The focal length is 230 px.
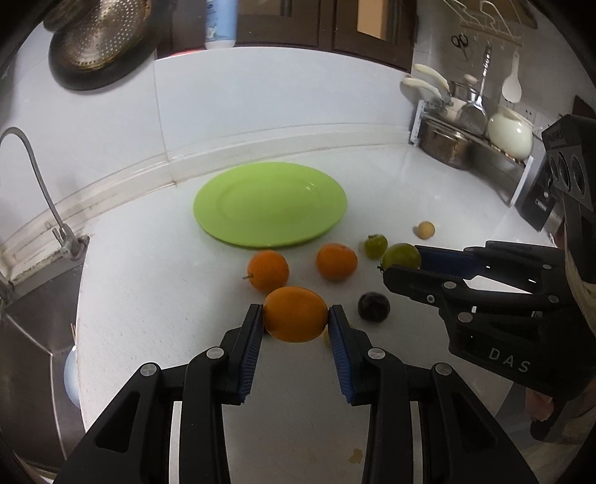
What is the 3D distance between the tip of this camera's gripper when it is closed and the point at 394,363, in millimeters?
72

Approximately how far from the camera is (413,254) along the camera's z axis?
134 millimetres

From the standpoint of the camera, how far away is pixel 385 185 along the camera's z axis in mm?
397

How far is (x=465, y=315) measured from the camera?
0.079 m

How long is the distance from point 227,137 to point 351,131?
1.027 ft

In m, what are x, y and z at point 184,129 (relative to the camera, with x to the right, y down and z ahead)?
(-0.200, -0.223, 0.336)

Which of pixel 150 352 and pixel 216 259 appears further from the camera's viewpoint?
pixel 216 259

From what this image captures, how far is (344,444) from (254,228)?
0.822ft

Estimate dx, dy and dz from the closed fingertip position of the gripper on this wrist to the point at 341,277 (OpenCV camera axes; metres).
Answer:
(0.045, -0.010, 0.089)

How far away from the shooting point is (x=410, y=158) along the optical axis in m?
0.536

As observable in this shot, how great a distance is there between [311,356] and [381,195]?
297 mm

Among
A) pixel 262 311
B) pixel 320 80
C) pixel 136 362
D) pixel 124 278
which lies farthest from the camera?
pixel 320 80

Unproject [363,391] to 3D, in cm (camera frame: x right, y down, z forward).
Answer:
(2.2, 4.5, 6.2)

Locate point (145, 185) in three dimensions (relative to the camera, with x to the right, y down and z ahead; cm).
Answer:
(-28.0, -12.5, 34.8)

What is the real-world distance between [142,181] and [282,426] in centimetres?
43.1

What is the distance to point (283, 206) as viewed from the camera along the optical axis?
319 millimetres

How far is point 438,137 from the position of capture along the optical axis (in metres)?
0.515

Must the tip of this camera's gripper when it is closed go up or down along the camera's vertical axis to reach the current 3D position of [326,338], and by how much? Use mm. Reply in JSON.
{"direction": "down", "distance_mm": 39}

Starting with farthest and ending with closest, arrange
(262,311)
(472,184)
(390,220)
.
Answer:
(472,184)
(390,220)
(262,311)

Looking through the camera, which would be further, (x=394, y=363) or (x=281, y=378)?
(x=281, y=378)

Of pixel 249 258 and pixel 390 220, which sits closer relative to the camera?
pixel 249 258

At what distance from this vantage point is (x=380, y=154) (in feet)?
1.709

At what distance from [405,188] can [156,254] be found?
0.434m

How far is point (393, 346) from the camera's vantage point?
0.183m

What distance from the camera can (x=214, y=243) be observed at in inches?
10.56

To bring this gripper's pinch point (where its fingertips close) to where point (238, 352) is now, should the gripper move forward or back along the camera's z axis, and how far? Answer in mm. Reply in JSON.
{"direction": "back", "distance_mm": 52}

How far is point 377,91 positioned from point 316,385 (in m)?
0.653
